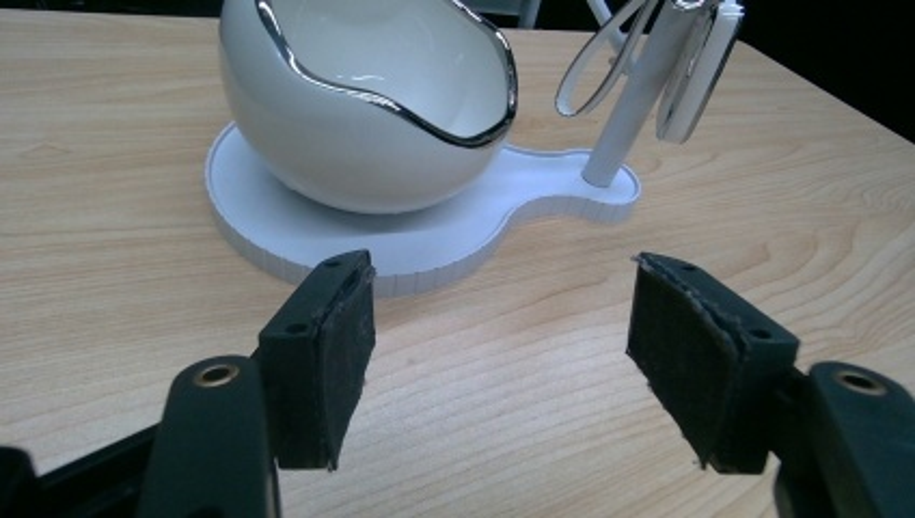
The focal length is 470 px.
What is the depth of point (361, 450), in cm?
17.3
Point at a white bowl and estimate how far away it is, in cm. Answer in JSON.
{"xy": [367, 108], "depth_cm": 16.9}
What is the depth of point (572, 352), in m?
0.222
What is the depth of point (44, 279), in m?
0.195
